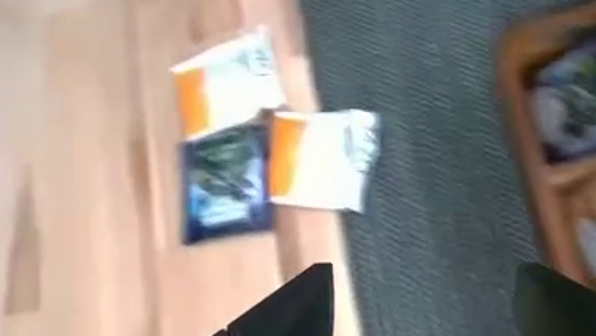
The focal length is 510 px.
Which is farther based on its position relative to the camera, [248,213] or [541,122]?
[248,213]

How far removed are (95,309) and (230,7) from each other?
0.242 metres

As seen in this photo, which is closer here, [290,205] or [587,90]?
[587,90]

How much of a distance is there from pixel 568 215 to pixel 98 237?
0.320m

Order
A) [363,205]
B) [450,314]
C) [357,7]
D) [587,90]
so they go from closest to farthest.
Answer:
1. [587,90]
2. [450,314]
3. [363,205]
4. [357,7]

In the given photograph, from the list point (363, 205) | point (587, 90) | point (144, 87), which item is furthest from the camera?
point (144, 87)

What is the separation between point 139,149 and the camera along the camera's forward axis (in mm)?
403

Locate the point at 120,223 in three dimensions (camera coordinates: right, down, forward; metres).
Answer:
(-0.125, 0.040, 0.389)

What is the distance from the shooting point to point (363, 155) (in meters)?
0.329

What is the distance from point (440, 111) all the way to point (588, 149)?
101mm

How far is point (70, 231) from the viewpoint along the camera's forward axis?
0.404 meters

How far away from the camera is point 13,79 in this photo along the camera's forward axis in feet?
1.547

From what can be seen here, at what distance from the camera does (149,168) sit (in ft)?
1.295

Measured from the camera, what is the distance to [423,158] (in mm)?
319

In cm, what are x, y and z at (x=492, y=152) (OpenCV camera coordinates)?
(12.1, -1.0, 30.3)

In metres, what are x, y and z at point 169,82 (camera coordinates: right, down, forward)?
(-0.095, -0.064, 0.411)

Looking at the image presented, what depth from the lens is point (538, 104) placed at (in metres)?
0.270

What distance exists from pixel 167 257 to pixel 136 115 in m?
0.116

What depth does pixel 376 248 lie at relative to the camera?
0.314 metres

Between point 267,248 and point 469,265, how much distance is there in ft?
0.431

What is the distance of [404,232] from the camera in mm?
310

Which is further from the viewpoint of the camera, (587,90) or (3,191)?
(3,191)

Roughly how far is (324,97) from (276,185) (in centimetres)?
6.9
